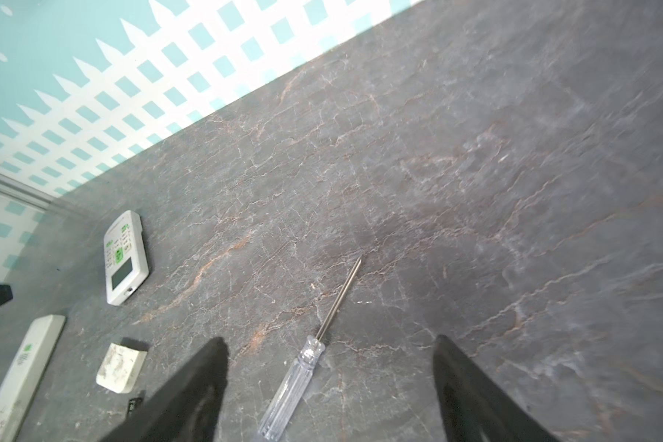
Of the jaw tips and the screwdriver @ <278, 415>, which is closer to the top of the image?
The jaw tips.
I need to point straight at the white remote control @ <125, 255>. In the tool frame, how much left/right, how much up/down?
27.5 cm left and 11.3 cm down.
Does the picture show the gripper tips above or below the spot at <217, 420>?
Above.
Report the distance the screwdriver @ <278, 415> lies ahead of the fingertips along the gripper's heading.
Roughly 4.0 cm.
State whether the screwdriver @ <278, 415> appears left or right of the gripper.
Left.
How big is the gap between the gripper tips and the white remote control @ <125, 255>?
Roughly 36.9 cm.
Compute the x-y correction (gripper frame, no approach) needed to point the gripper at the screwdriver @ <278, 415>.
3.7 cm left and 12.0 cm down.
